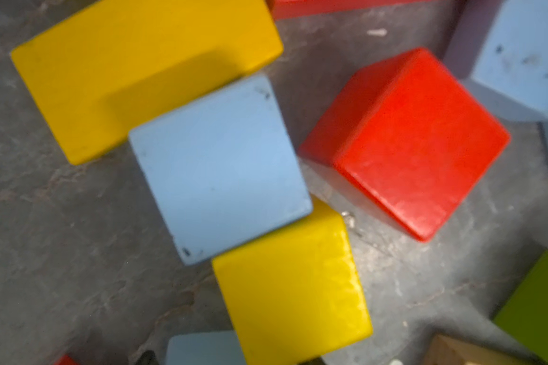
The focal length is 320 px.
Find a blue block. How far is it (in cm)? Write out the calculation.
Position in the image: (213, 152)
Edge pixels: (195, 101), (254, 238)
Apparent span = √((254 − 195)² + (238 − 101)²) = 149 px
Real span ≈ 3.0 cm
Distance from the camera = focal length × real span / apparent span = 320 × 3.0 / 149 = 6.4 cm
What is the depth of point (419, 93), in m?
0.066
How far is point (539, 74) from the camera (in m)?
0.081
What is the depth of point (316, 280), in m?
0.071
